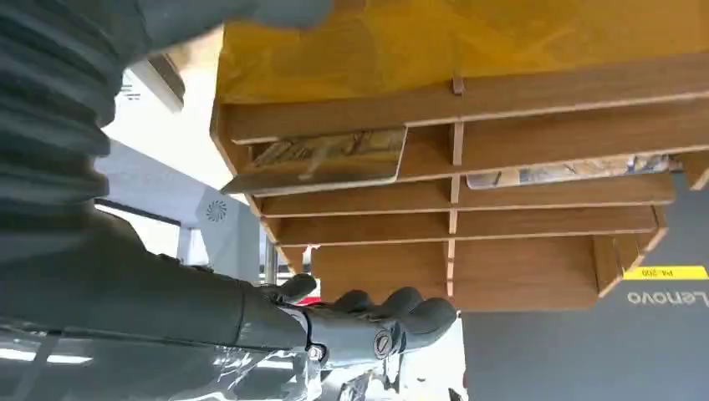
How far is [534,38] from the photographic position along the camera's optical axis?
5.40 inches

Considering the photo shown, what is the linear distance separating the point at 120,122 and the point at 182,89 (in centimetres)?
9.5

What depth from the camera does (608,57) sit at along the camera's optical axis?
133 mm

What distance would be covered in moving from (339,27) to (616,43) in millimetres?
108

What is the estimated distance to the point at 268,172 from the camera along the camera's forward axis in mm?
121

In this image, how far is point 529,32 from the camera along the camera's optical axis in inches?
5.42

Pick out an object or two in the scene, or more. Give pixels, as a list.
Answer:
- card (321, 154)

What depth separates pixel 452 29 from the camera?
0.475 feet

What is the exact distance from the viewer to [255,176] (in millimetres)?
119

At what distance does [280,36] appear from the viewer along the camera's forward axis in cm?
16.3

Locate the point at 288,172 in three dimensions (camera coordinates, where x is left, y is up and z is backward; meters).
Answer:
(0.022, 0.010, -0.118)

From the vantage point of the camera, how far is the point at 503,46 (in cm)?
13.9

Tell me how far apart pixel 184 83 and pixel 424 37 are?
0.149 m

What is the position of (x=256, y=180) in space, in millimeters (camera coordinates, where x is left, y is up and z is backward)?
(32, 7, -117)
